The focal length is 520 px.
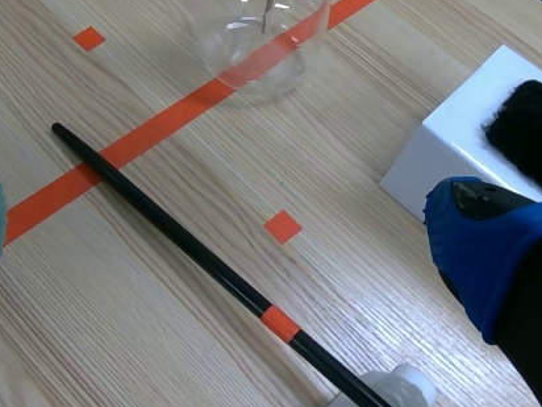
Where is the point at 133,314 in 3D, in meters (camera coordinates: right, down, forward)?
(-0.082, 0.066, 0.308)

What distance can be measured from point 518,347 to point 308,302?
24.2 centimetres

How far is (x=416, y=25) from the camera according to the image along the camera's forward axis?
0.47 m

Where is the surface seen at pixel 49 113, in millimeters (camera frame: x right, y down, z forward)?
(-158, -64, 362)

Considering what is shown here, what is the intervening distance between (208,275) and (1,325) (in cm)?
12.2

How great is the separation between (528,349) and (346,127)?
0.32 m

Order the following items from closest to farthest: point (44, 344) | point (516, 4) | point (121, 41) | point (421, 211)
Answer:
point (44, 344)
point (421, 211)
point (121, 41)
point (516, 4)

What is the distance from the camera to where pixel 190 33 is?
0.42 meters

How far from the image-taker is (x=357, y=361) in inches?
12.47

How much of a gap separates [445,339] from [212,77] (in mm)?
253

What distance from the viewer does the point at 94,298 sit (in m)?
0.31

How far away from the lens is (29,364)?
28.5 cm

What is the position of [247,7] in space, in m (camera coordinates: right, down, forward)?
(-0.015, -0.130, 0.335)

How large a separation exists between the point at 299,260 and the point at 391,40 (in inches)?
9.16

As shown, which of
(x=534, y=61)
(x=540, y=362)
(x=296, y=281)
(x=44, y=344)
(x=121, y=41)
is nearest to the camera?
(x=540, y=362)

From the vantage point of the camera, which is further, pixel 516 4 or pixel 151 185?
pixel 516 4

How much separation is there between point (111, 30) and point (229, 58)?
0.11 meters

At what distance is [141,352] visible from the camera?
11.75 inches

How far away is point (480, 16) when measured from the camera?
490 mm

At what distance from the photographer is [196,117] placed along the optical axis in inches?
14.99

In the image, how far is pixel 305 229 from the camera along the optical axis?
1.156ft

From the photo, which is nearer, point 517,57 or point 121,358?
point 121,358

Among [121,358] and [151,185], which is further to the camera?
[151,185]
